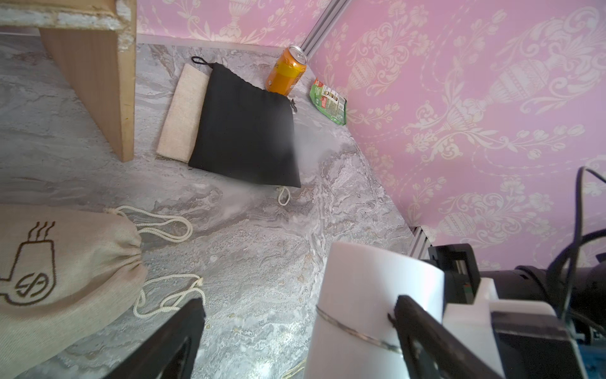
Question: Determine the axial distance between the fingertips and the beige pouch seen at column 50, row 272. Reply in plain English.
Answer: I'd say 7.1 cm.

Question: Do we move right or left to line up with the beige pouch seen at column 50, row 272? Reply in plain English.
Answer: For the beige pouch seen at column 50, row 272, it's left.

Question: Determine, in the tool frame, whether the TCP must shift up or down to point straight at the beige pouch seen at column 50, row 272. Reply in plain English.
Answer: Shift down.

